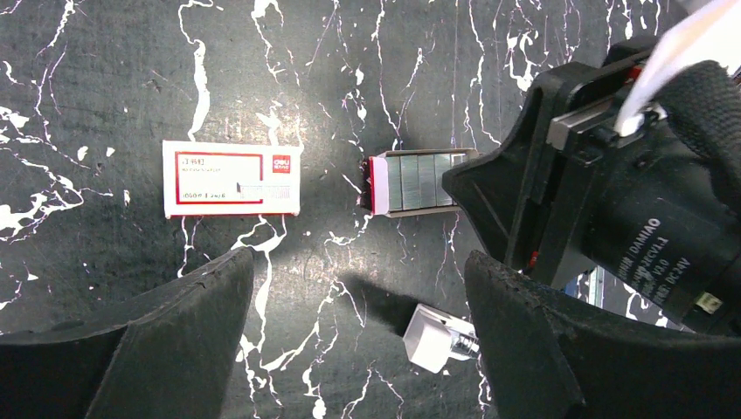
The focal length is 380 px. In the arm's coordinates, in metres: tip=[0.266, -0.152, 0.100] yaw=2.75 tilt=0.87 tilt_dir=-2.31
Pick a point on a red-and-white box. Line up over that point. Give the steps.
Red-and-white box: pixel (227, 179)
Where the gripper would land: (304, 231)
Offset right in the image: about -0.044 m
Offset up in the image: about 0.031 m
Image right, in the arm's axes = (cos(yaw), sin(yaw)) = (cos(2.75), sin(2.75)) = (-0.924, 0.382)
Image up, in the arm's axes = (-sin(yaw), cos(yaw)) = (-0.382, -0.924)
Move = offset right * image right + offset up * image up = -0.044 * (-0.924, 0.382) + 0.031 * (-0.382, -0.924) = (0.029, -0.045) m
Target = tip + move = (0.266, -0.152) + (0.029, -0.045) = (0.295, -0.197) m
Length of the move = sqrt(0.029^2 + (-0.045)^2) = 0.054 m
Lined up already (within 0.02 m)? 0.054 >= 0.02, so no
